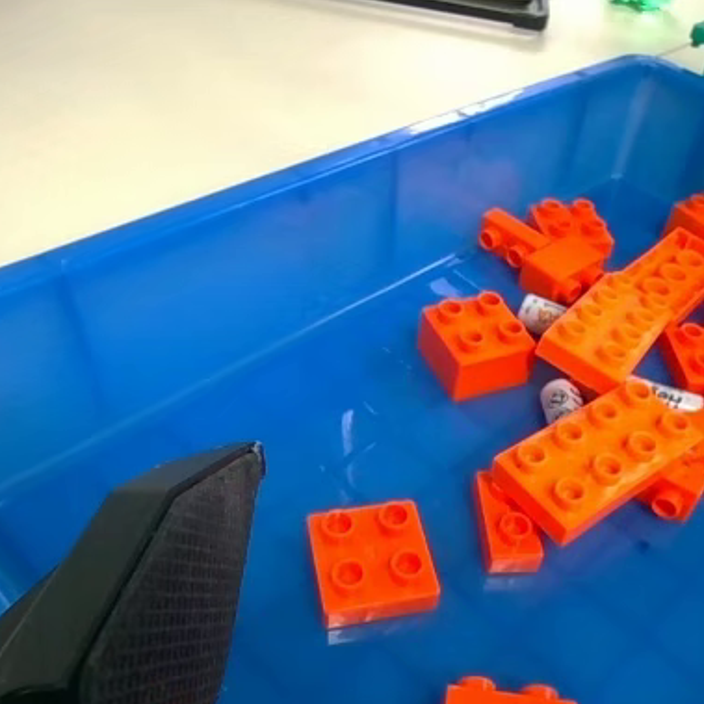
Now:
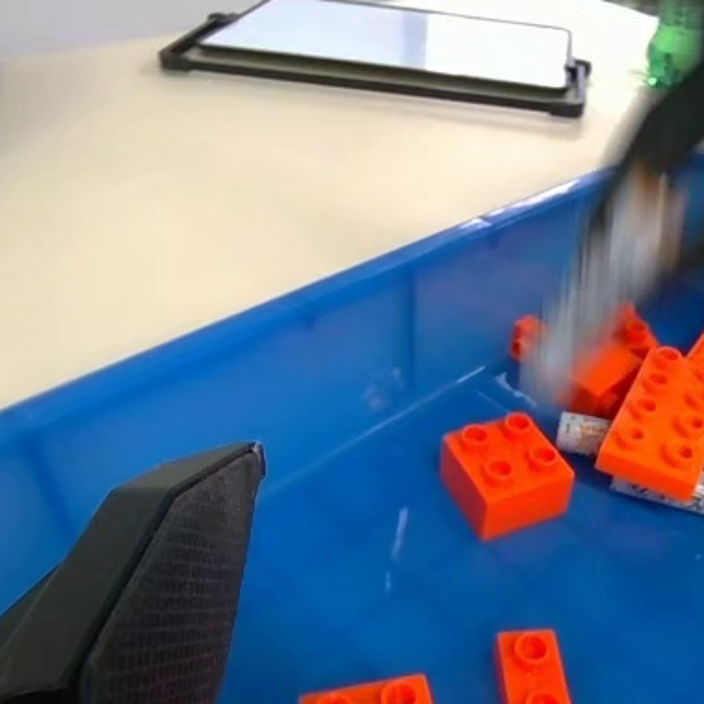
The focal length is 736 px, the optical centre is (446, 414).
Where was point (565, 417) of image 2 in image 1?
[528, 299]
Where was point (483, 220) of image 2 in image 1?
[459, 114]
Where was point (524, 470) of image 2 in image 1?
[494, 340]
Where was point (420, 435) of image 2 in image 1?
[399, 312]
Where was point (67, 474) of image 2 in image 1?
[94, 321]
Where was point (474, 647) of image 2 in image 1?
[452, 483]
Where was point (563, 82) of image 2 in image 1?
out of view
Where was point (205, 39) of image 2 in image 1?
out of view
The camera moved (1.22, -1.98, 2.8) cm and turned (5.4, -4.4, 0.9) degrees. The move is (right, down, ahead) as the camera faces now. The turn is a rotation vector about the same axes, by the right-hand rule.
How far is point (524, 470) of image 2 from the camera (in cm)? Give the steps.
In image 1: (494, 340)
Lens distortion: small
Without the rotation = (494, 340) rotated by (-5.4, 4.4, -0.9) degrees = (550, 408)
Disparity in y = 408 - 470 = -62 px
Pixels from centre = 408 - 414 = -6 px
Depth = (focal length * move down - pixels from centre * move ahead) / disparity = (736 * (-1.98) - (-6) * 2.8) / (-62) = (-1457.28 - (-16.8)) / (-62) = -1440.48 / (-62) = 23.2 cm
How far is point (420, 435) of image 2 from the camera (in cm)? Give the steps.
In image 1: (399, 312)
Lens distortion: small
Without the rotation = (399, 312) rotated by (-5.4, 4.4, -0.9) degrees = (455, 382)
Disparity in y = 382 - 435 = -53 px
Pixels from centre = 382 - 414 = -32 px
Depth = (focal length * move down - pixels from centre * move ahead) / disparity = (736 * (-1.98) - (-32) * 2.8) / (-53) = (-1457.28 - (-89.6)) / (-53) = -1367.68 / (-53) = 25.8 cm
